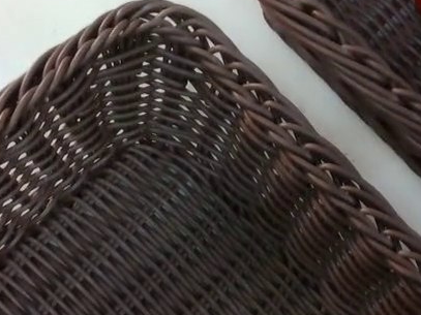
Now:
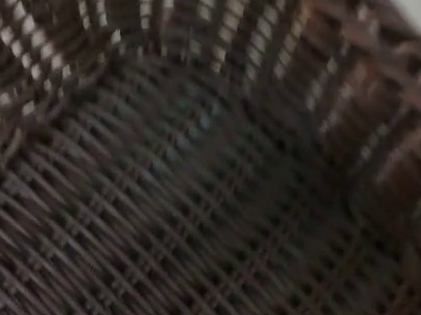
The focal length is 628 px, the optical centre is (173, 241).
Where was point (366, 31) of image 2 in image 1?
[285, 135]
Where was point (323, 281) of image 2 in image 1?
[266, 305]
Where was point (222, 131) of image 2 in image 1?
[195, 199]
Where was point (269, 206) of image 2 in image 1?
[228, 252]
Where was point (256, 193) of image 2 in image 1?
[218, 243]
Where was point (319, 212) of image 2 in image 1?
[263, 256]
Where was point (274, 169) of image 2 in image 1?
[231, 226]
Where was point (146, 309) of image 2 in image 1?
out of view
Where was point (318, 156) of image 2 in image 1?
[261, 217]
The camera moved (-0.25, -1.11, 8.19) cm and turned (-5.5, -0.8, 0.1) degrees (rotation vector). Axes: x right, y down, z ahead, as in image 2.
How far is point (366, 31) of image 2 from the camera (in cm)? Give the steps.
Match in image 1: (285, 135)
Lens distortion: small
Without the rotation = (285, 135) rotated by (5.5, 0.8, -0.1) degrees = (296, 71)
Parallax in x = 296 − 366 = -70 px
Pixels from centre = 296 − 173 = 123 px
Depth = (focal length × move right − pixels from centre × move ahead) ÷ parallax = (628 × (-0.25) − 123 × 8.19) ÷ (-70) = (-157 − 1007.37) ÷ (-70) = -1164.37 ÷ (-70) = 16.6 cm
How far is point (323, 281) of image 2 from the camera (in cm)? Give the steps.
Match in image 1: (266, 305)
Lens distortion: small
Without the rotation = (266, 305) rotated by (5.5, 0.8, -0.1) degrees = (275, 244)
Parallax in x = 275 − 323 = -48 px
Pixels from centre = 275 − 173 = 102 px
Depth = (focal length × move right − pixels from centre × move ahead) ÷ parallax = (628 × (-0.25) − 102 × 8.19) ÷ (-48) = (-157 − 835.38) ÷ (-48) = -992.38 ÷ (-48) = 20.7 cm
